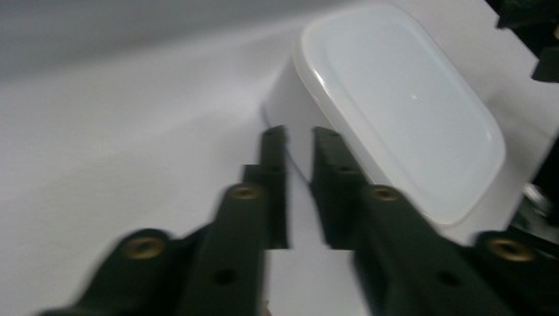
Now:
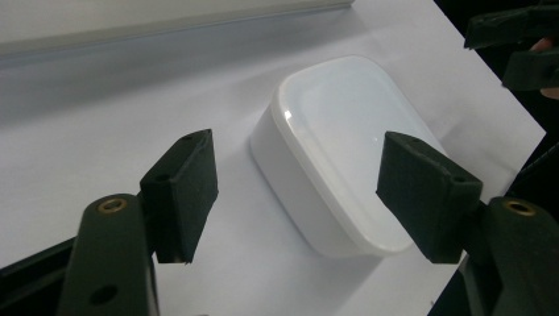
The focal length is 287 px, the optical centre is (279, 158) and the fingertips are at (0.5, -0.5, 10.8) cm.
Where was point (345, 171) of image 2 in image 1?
[384, 133]
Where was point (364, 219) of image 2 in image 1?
[411, 186]
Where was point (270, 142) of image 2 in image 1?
[293, 102]
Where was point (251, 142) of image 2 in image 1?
[266, 109]
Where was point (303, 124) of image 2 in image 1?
[334, 80]
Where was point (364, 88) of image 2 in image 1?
[396, 42]
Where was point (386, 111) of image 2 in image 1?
[422, 67]
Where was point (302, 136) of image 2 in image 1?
[335, 93]
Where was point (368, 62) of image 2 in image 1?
[398, 13]
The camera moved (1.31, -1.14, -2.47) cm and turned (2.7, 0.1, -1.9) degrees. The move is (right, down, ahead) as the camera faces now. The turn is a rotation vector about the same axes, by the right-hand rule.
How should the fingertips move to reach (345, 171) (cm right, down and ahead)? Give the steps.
In image 1: (384, 133)
Lens distortion: small
Corrected for the turn = (384, 133) rotated by (-2.7, -0.1, 1.9) degrees = (384, 150)
Disparity in x = 384 − 345 = 39 px
Pixels from centre = 384 − 279 = 105 px
Depth = (focal length × move right − pixels from centre × move ahead) / disparity = (287 × 1.31 − 105 × (-2.47)) / 39 = (375.97 − (-259.35)) / 39 = 635.32 / 39 = 16.3 cm
Right of the camera = (x − centre x) × depth / focal length = (345 − 279) × 16.3 / 287 = 3.7 cm
Down from the camera = (y − centre y) × depth / focal length = (171 − 158) × 16.3 / 287 = 0.7 cm
From the fingertips = (right, down, depth) − fingertips = (3.7, 0.7, 16.3) − (0.5, -0.5, 10.8) = (3.2, 1.2, 5.5) cm
Between the fingers? no
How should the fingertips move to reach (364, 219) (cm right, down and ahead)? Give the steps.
In image 1: (411, 186)
Lens distortion: small
Corrected for the turn = (411, 186) rotated by (-2.7, -0.1, 1.9) degrees = (410, 204)
Disparity in x = 410 − 364 = 46 px
Pixels from centre = 410 − 279 = 131 px
Depth = (focal length × move right − pixels from centre × move ahead) / disparity = (287 × 1.31 − 131 × (-2.47)) / 46 = (375.97 − (-323.57)) / 46 = 699.54 / 46 = 15.2 cm
Right of the camera = (x − centre x) × depth / focal length = (364 − 279) × 15.2 / 287 = 4.5 cm
Down from the camera = (y − centre y) × depth / focal length = (219 − 158) × 15.2 / 287 = 3.2 cm
From the fingertips = (right, down, depth) − fingertips = (4.5, 3.2, 15.2) − (0.5, -0.5, 10.8) = (4.0, 3.7, 4.4) cm
Between the fingers? no
